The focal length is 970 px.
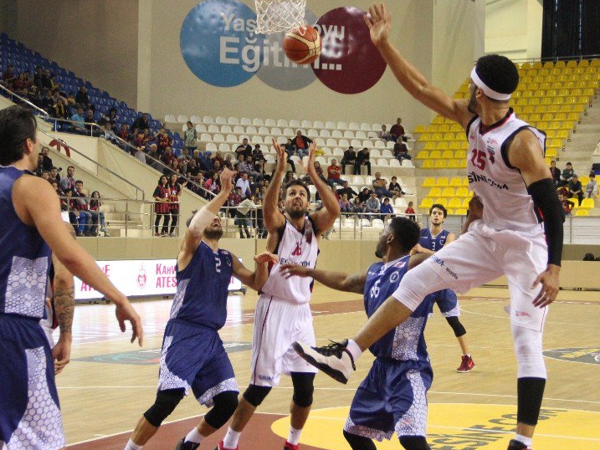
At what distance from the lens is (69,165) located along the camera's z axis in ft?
76.4

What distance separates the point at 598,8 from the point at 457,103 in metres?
36.8

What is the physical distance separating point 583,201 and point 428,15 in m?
9.19

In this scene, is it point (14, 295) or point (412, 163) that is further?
point (412, 163)

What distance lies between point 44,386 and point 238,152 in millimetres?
23447

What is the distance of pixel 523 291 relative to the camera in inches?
185

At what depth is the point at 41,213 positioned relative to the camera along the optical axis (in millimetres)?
3737

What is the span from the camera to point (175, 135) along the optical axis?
94.5ft

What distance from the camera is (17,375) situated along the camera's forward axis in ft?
12.4

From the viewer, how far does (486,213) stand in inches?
192

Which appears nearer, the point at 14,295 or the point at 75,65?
the point at 14,295

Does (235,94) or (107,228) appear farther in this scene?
(235,94)

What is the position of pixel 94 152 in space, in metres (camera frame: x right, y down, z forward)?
(-5.41, -1.91, 25.54)

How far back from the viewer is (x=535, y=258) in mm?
4693

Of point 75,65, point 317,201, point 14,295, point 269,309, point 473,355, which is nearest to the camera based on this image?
point 14,295

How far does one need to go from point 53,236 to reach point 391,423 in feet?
7.40

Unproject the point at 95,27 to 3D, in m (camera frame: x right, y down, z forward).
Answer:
(-6.40, -6.21, 30.32)

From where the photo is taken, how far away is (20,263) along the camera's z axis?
3.84 m

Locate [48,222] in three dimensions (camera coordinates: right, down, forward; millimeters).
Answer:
(-969, -8, 3724)

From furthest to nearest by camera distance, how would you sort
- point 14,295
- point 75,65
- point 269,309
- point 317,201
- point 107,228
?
point 75,65, point 317,201, point 107,228, point 269,309, point 14,295

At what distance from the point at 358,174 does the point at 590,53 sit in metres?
14.7

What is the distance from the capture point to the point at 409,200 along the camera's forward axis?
30.1m

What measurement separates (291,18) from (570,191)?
10.8 meters
